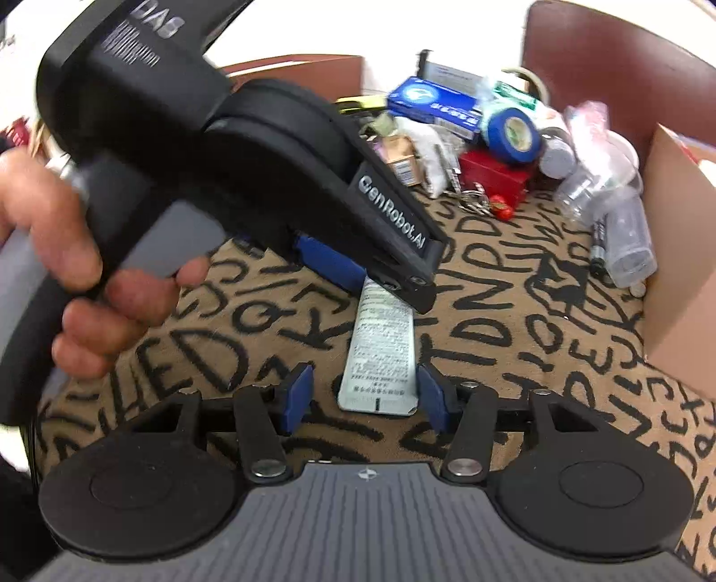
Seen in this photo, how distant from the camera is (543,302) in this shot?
203 mm

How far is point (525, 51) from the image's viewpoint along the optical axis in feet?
1.070

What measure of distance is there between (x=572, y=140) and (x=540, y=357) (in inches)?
9.84

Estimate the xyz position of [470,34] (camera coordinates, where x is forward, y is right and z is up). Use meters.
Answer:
(0.363, 0.150, 0.372)

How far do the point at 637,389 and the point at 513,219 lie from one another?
0.605 ft

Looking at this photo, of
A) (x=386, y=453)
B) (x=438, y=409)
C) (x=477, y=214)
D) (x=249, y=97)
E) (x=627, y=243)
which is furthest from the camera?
(x=477, y=214)

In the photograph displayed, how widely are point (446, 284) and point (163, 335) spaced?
0.600 ft

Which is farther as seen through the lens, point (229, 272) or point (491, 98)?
point (491, 98)

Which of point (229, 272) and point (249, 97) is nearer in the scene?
point (249, 97)

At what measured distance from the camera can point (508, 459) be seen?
0.417ft

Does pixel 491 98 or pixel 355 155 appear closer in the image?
pixel 355 155

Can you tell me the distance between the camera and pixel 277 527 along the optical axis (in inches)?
1.61

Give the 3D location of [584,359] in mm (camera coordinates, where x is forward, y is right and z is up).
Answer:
(168, 131, -42)

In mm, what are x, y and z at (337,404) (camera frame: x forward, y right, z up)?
(151, -14, -54)

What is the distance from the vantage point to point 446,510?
0.149ft

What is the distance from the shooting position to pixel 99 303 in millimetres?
83

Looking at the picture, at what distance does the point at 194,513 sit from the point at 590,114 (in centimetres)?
40.6

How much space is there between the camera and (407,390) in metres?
0.139

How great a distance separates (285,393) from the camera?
0.307 feet

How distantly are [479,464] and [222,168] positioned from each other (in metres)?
0.090

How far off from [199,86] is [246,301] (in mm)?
153

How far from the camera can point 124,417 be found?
13.1 centimetres

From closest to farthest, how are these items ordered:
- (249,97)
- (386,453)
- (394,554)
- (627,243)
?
(394,554)
(249,97)
(386,453)
(627,243)
